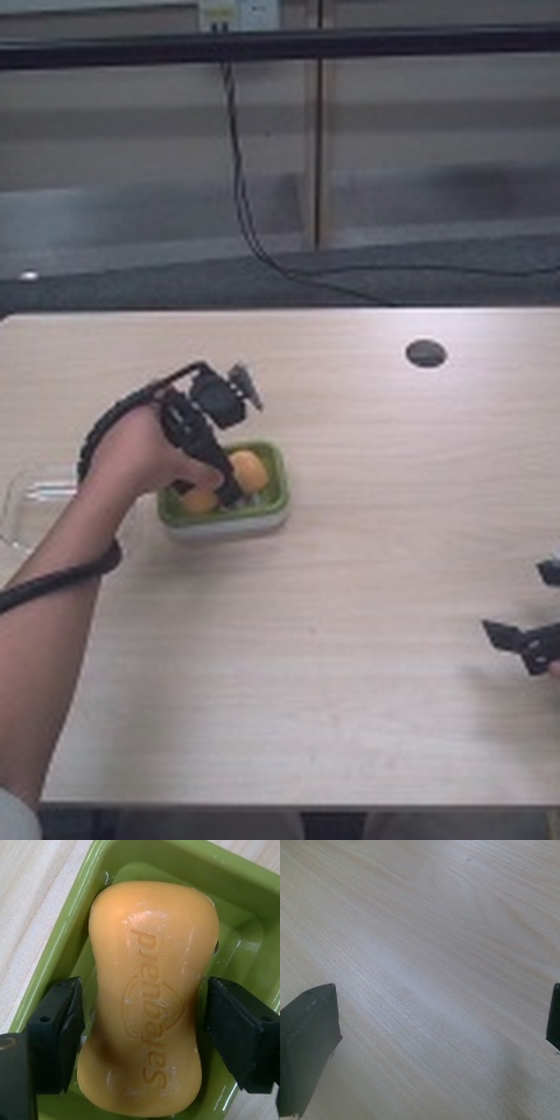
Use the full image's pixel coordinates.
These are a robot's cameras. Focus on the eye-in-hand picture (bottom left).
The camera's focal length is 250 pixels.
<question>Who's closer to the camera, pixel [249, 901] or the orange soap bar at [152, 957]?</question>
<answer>orange soap bar at [152, 957]</answer>
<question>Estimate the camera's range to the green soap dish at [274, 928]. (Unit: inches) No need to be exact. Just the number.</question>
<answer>4</answer>
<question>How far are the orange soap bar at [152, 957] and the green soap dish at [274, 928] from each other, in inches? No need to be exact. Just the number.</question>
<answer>3</answer>
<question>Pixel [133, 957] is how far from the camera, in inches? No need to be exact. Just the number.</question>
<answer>3</answer>
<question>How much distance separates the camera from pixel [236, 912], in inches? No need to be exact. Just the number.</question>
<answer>5</answer>
